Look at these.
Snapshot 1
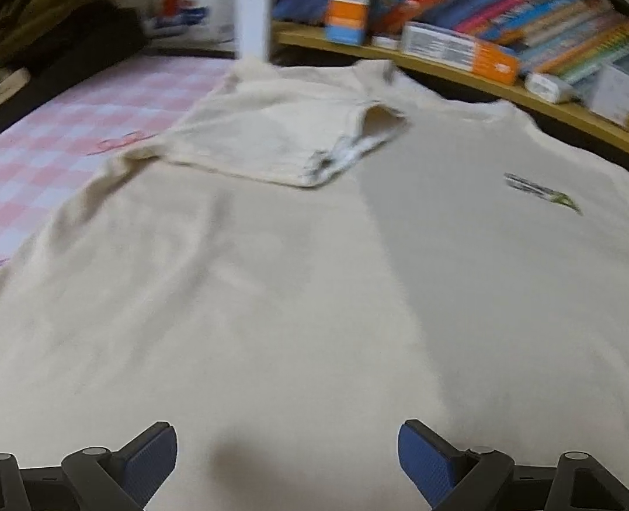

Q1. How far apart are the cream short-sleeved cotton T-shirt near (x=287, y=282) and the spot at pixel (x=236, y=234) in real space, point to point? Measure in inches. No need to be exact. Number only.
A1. 2

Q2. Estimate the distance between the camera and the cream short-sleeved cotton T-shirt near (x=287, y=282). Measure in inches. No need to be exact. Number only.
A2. 9

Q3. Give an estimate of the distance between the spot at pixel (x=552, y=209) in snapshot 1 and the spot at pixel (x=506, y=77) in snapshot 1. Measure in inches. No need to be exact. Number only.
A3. 9

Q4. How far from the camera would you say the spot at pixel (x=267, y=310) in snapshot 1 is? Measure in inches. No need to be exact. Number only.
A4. 9

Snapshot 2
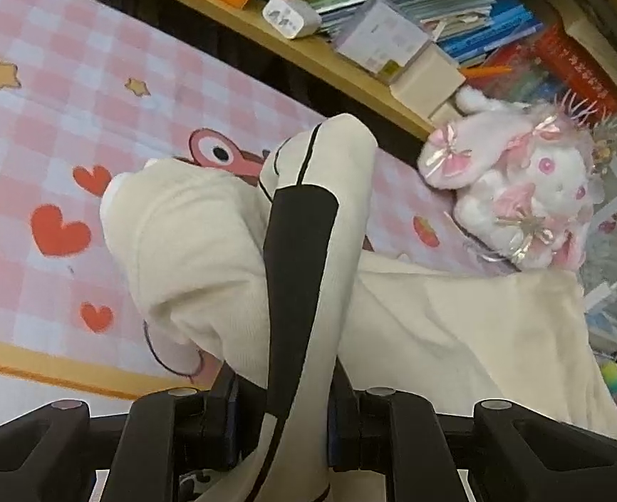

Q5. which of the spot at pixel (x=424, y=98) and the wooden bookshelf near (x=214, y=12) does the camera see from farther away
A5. spot at pixel (x=424, y=98)

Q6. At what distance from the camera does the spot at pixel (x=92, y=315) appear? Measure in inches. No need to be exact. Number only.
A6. 9

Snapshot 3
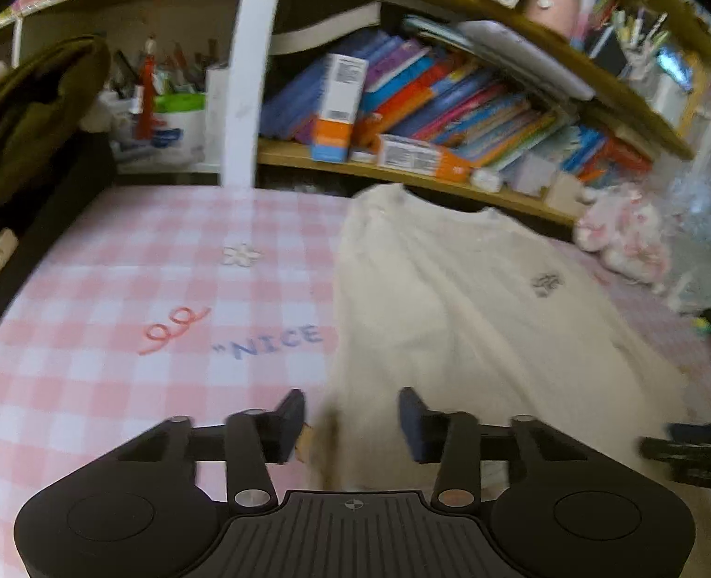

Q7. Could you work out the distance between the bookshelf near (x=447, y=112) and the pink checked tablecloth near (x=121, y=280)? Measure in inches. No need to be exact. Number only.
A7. 19

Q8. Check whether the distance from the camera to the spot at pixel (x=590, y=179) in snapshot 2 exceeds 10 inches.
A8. yes

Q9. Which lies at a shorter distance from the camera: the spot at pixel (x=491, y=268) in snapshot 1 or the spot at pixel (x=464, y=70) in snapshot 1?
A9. spot at pixel (x=491, y=268) in snapshot 1

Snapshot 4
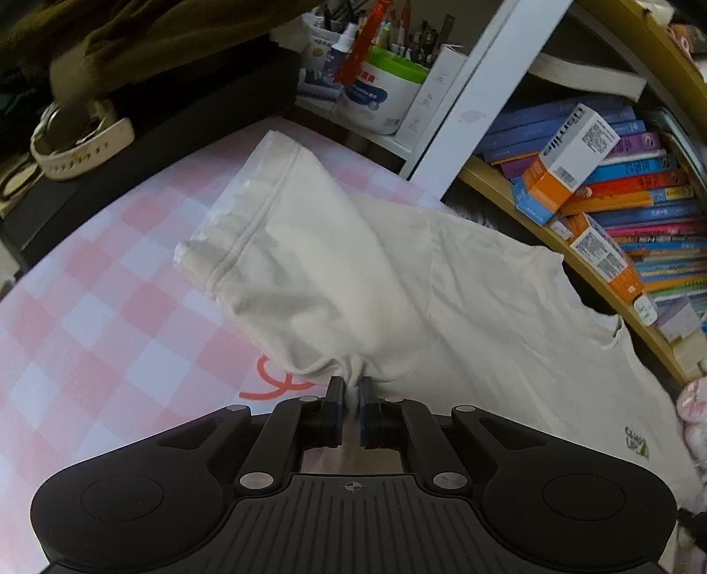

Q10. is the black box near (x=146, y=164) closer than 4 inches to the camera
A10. no

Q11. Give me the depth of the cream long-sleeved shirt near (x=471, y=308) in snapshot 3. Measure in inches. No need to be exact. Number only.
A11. 12

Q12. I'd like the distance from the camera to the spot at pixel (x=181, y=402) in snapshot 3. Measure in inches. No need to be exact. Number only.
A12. 7

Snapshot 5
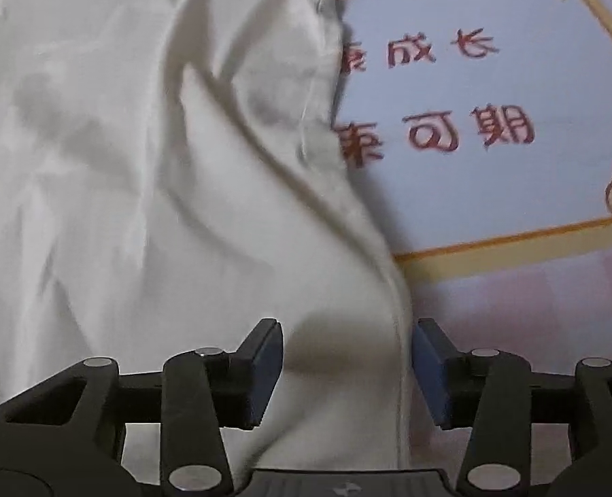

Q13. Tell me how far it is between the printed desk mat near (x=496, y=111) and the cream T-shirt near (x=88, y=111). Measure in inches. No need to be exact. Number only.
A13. 9

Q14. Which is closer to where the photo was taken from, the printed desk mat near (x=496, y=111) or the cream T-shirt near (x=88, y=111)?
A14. printed desk mat

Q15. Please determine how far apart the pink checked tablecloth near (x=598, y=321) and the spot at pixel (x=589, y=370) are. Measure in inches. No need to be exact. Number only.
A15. 4

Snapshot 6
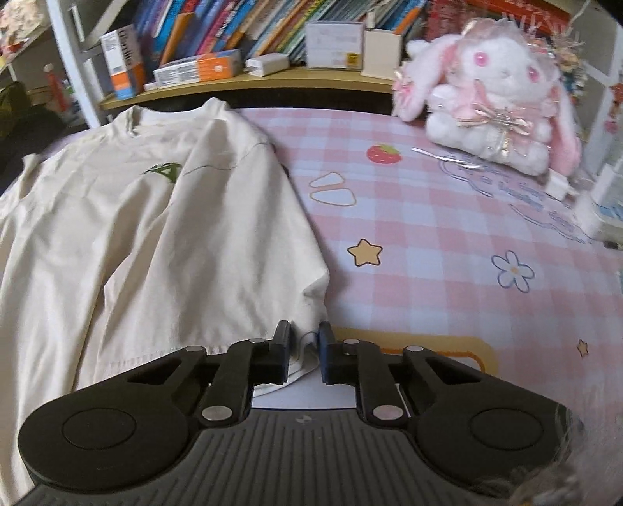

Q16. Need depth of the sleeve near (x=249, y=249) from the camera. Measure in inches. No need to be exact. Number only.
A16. 7

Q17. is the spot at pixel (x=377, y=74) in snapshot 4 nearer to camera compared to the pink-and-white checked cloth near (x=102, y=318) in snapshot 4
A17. no

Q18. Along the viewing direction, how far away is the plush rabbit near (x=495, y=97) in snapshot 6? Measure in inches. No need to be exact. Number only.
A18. 8

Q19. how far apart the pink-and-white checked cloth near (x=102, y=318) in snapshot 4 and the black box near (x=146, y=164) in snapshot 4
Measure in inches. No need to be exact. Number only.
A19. 5

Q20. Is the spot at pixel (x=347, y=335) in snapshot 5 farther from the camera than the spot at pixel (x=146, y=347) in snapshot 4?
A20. yes

